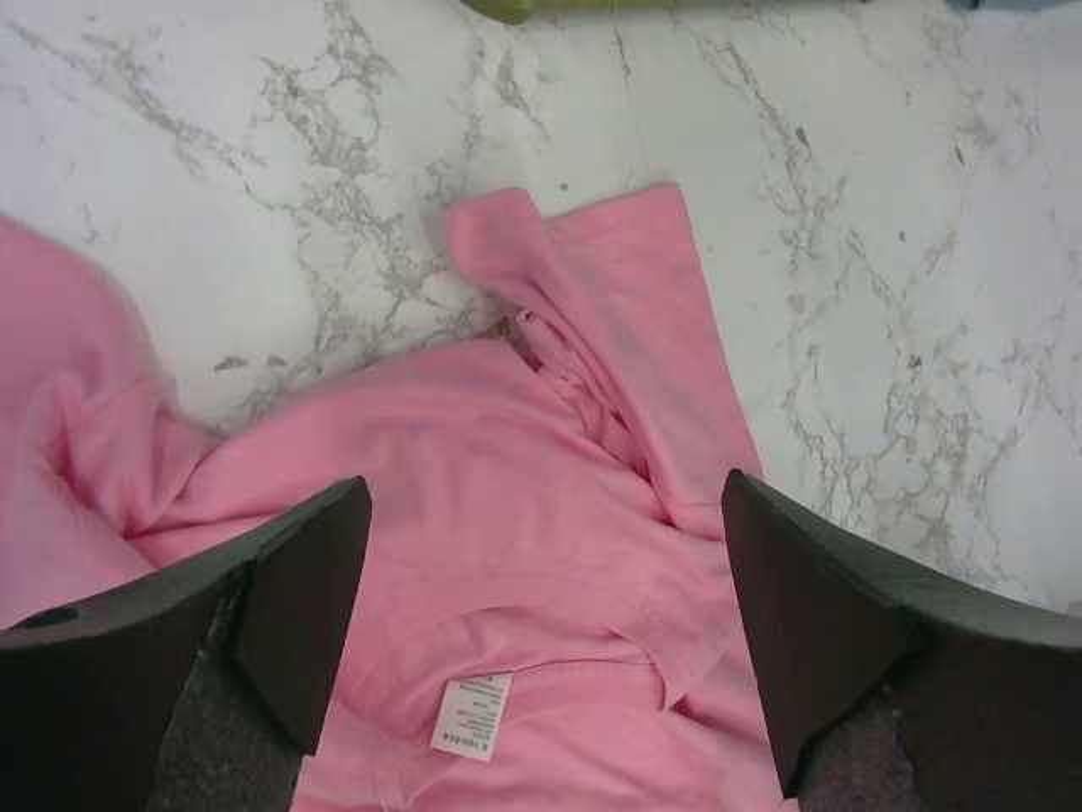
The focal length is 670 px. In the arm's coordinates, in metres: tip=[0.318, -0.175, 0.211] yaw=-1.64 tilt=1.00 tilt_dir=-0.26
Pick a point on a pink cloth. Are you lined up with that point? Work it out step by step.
Pink cloth: at (546, 548)
Where the gripper would land if lowered vertically: (445, 482)
Error right in the picture ≈ 0.050 m
Error up in the picture ≈ -0.034 m
Picture right, in the arm's axes = (cos(yaw), sin(yaw)) = (cos(-1.64), sin(-1.64)) = (-0.069, -0.998)
Picture up, in the arm's axes = (-sin(yaw), cos(yaw)) = (0.998, -0.069)
Move = error right × picture right + error up × picture up = 0.050 × (-0.069, -0.998) + (-0.034) × (0.998, -0.069) = (-0.037, -0.048) m
Target = tip + move = (0.318, -0.175) + (-0.037, -0.048) = (0.281, -0.223) m
Distance to move = √((-0.037)² + (-0.048)²) = 0.061 m
Lined up (within 0.02 m)? 0.061 ≥ 0.02, so no
